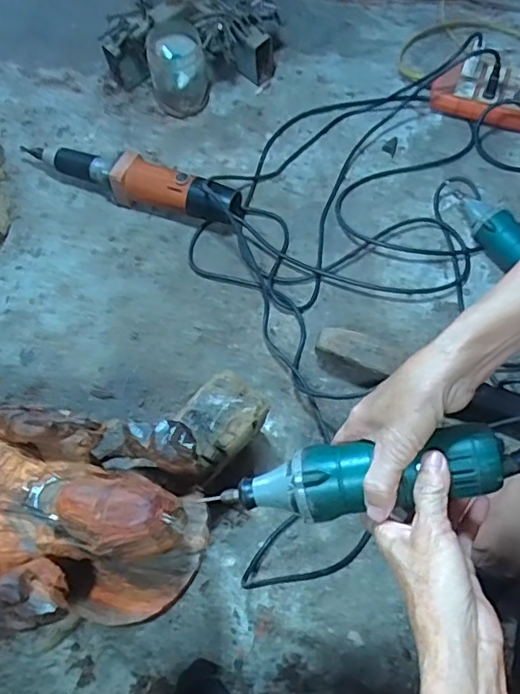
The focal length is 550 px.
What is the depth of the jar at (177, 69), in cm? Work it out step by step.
Endpoints: (167, 21), (188, 117)
Real span ≈ 17.3 cm
Apparent span = sqrt((188 - 167)^2 + (117 - 21)^2) = 98 px
Depth = focal length * real span / apparent span = 550 * 17.3 / 98 = 97.1 cm
